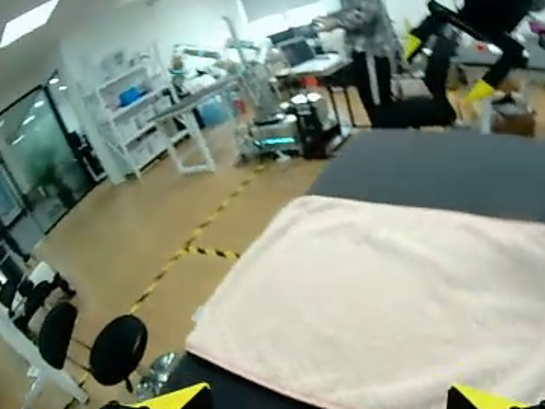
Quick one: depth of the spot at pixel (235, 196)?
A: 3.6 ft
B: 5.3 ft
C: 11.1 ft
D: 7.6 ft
D: 7.6 ft
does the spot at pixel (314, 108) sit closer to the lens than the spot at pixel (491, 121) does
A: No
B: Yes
A: No
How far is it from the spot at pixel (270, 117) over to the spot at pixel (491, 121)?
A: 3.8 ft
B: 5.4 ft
B: 5.4 ft
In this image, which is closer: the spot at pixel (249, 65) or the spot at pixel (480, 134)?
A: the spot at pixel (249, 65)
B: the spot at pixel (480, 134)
B: the spot at pixel (480, 134)
